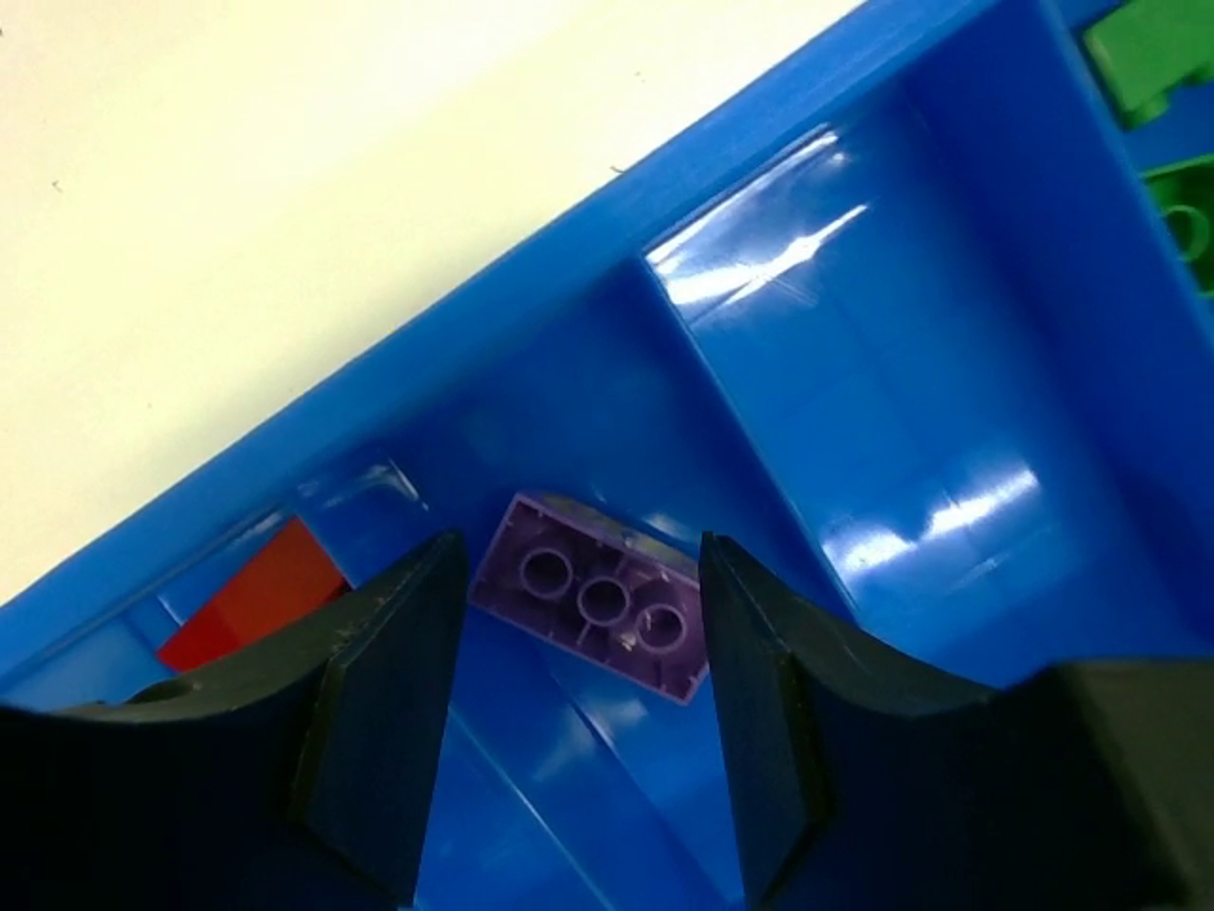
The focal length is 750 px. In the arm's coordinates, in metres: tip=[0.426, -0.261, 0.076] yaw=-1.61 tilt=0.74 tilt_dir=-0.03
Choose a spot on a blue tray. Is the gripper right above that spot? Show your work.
Blue tray: pixel (879, 333)
Where the gripper would land: (587, 513)
Error right in the image ≈ 0.075 m
Error up in the image ≈ 0.044 m
Image right, in the arm's axes = (cos(yaw), sin(yaw)) = (cos(-1.61), sin(-1.61)) = (-0.039, -0.999)
Image up, in the arm's axes = (-sin(yaw), cos(yaw)) = (0.999, -0.039)
Move = error right * image right + error up * image up = 0.075 * (-0.039, -0.999) + 0.044 * (0.999, -0.039) = (0.041, -0.077) m
Goal = tip + move = (0.426, -0.261) + (0.041, -0.077) = (0.467, -0.338) m
Distance to move = sqrt(0.041^2 + (-0.077)^2) = 0.087 m
Lined up (within 0.02 m)? 0.087 >= 0.02, so no
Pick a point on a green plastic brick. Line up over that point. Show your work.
Green plastic brick: pixel (1152, 46)
Where the gripper would land: (587, 513)
Error right in the image ≈ 0.117 m
Error up in the image ≈ 0.100 m
Image right, in the arm's axes = (cos(yaw), sin(yaw)) = (cos(-1.61), sin(-1.61)) = (-0.039, -0.999)
Image up, in the arm's axes = (-sin(yaw), cos(yaw)) = (0.999, -0.039)
Move = error right * image right + error up * image up = 0.117 * (-0.039, -0.999) + 0.100 * (0.999, -0.039) = (0.095, -0.121) m
Goal = tip + move = (0.426, -0.261) + (0.095, -0.121) = (0.521, -0.382) m
Distance to move = sqrt(0.095^2 + (-0.121)^2) = 0.154 m
Lined up already (within 0.02 m)? 0.154 >= 0.02, so no
